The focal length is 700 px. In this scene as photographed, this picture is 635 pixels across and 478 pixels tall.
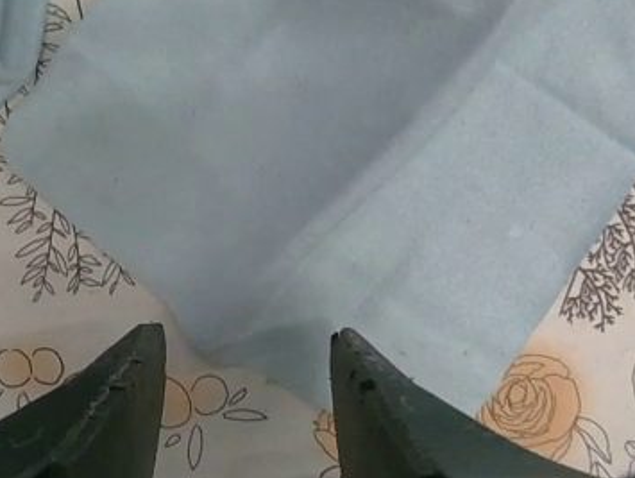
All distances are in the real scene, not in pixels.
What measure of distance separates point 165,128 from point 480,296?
0.079 m

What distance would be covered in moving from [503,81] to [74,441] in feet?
0.375

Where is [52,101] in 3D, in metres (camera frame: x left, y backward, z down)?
(0.057, -0.146, -0.030)

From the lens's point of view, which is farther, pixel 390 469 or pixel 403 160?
pixel 403 160

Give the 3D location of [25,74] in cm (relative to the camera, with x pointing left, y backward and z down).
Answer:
(6.0, -13.9, -3.4)

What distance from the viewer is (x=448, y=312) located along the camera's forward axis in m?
0.160

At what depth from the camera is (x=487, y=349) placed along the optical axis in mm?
163

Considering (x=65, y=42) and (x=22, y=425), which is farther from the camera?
(x=65, y=42)

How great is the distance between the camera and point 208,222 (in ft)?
0.502

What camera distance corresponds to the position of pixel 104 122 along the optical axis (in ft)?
0.484

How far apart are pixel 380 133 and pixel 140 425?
78 millimetres

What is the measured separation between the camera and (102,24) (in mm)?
144

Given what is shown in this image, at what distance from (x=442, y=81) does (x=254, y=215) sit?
4.9 cm

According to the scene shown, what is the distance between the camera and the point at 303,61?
14.9 centimetres

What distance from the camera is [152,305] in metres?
0.155

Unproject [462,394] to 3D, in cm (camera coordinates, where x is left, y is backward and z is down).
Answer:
(-3.3, -16.4, 3.6)

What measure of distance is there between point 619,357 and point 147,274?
109 millimetres

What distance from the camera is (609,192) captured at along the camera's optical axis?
158 millimetres

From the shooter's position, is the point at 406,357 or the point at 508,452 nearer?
the point at 508,452

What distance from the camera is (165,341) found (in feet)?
0.514

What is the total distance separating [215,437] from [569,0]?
0.404 ft
